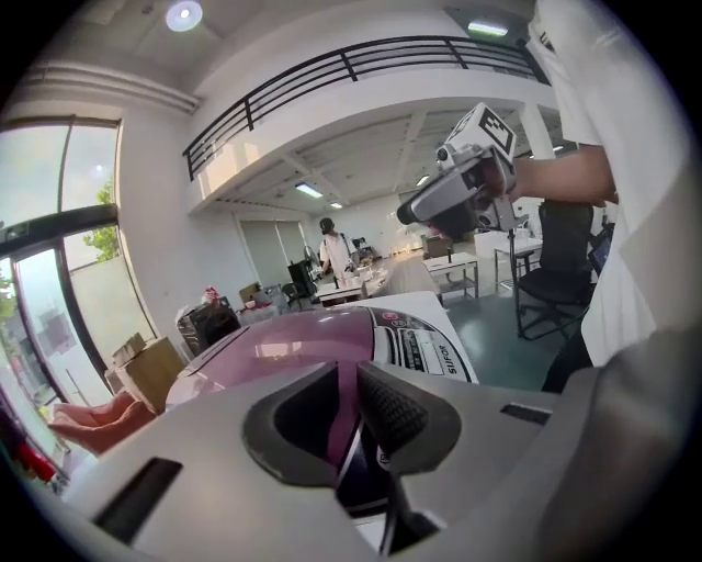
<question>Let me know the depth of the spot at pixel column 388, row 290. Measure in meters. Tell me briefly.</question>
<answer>About 1.21 metres.</answer>
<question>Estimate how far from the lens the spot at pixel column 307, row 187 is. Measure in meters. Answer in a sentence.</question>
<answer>It's roughly 3.01 metres from the lens.</answer>
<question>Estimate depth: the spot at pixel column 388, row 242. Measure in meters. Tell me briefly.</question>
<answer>Estimated at 5.32 metres.</answer>
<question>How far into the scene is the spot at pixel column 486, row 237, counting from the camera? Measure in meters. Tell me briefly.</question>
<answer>About 3.49 metres from the camera.</answer>
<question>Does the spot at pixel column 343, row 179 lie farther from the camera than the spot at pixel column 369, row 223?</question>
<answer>no</answer>
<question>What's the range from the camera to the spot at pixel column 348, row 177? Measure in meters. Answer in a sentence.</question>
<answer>I'd estimate 3.84 metres.</answer>
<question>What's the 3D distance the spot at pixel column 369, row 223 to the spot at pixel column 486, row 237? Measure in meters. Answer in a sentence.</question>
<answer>The distance is about 3.48 metres.</answer>
